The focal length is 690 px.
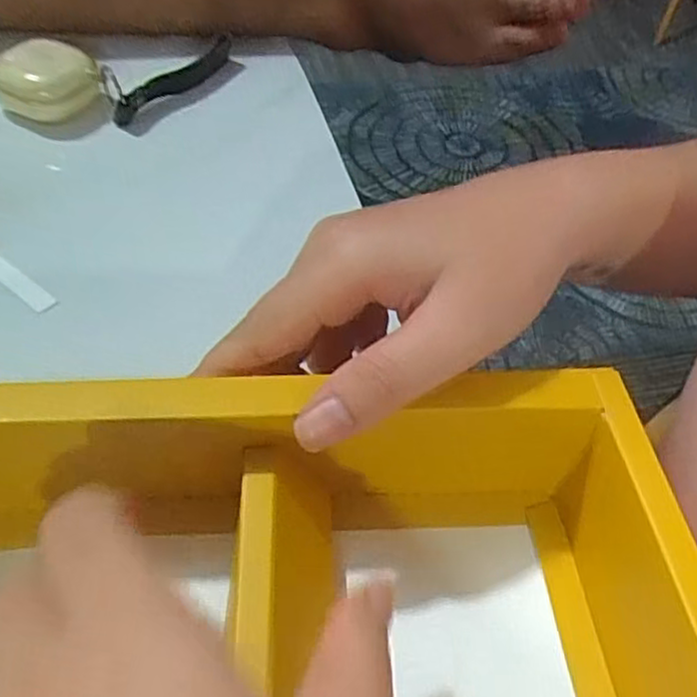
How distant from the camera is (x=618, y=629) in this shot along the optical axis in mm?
226

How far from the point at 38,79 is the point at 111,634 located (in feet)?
1.13

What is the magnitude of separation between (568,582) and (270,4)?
38.1cm

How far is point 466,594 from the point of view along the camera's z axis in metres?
0.24

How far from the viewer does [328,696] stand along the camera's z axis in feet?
0.48

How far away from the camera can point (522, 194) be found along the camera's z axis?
23.2cm

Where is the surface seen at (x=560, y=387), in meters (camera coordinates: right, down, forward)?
(0.068, 0.013, 0.223)

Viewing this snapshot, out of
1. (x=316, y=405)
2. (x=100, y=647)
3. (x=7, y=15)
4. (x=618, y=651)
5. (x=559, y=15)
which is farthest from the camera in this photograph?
(x=7, y=15)

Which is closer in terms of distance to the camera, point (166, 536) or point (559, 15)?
point (166, 536)

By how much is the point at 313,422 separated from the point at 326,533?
65 millimetres

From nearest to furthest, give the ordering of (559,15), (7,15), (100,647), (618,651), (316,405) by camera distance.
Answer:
(100,647)
(316,405)
(618,651)
(559,15)
(7,15)

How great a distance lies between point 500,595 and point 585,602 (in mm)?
29

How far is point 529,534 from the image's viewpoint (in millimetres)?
251

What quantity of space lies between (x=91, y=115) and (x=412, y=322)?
27.6 cm

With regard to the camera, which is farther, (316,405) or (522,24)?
(522,24)

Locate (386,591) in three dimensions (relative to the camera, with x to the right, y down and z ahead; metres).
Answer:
(0.010, 0.066, 0.188)

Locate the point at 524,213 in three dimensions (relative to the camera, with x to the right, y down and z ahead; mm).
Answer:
(56, -43, 220)

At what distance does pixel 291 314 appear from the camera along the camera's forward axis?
219mm

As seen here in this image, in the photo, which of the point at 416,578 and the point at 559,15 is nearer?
the point at 416,578

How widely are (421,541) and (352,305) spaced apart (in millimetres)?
92

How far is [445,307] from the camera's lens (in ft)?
0.67

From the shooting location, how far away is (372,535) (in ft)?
0.82

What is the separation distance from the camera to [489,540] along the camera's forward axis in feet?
0.82
